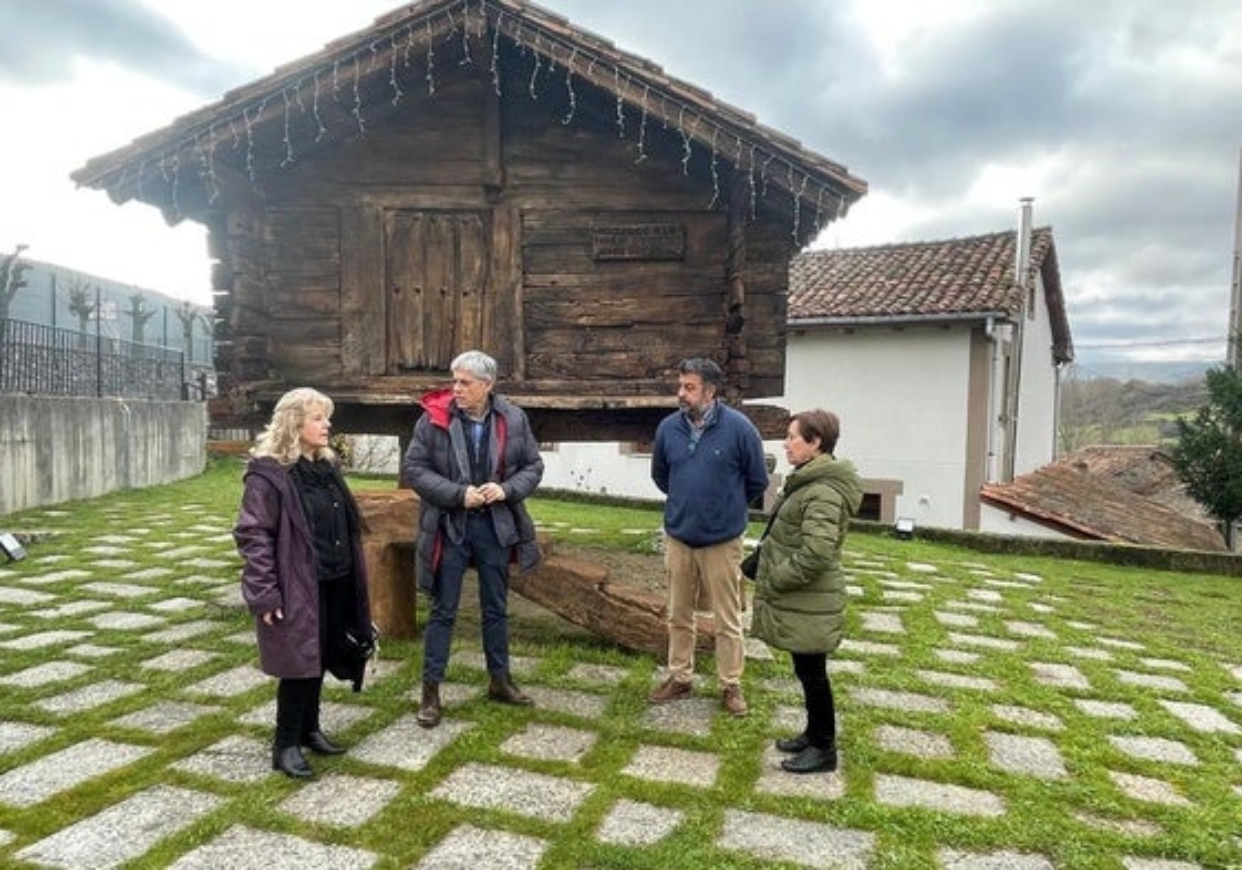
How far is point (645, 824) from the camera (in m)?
3.270
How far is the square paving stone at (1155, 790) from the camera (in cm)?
377.5
